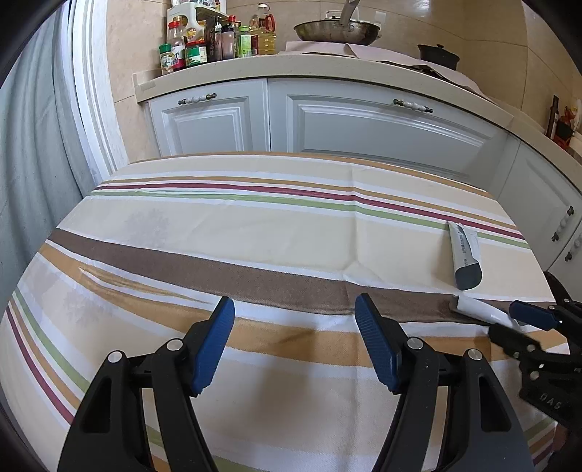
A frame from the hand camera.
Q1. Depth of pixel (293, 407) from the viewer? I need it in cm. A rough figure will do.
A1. 10

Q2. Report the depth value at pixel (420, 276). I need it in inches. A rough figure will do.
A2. 7

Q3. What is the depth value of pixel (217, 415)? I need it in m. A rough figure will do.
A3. 0.10

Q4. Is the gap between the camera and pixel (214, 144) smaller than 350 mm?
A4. Nope

